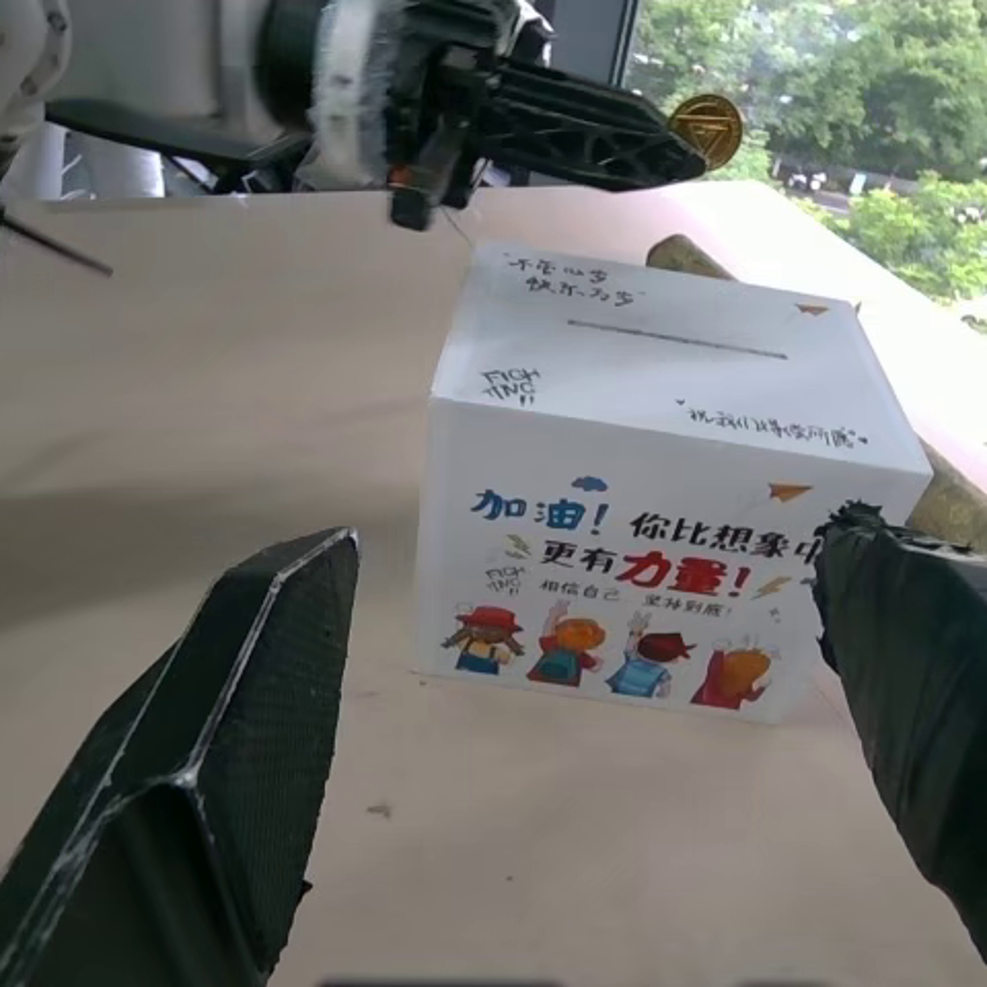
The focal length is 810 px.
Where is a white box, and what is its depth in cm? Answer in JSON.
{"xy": [665, 515], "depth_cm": 29.9}
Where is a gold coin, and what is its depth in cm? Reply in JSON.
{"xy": [704, 126], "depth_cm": 29.9}
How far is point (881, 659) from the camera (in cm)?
8.5
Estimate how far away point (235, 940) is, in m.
0.067
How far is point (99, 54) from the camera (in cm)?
24.2
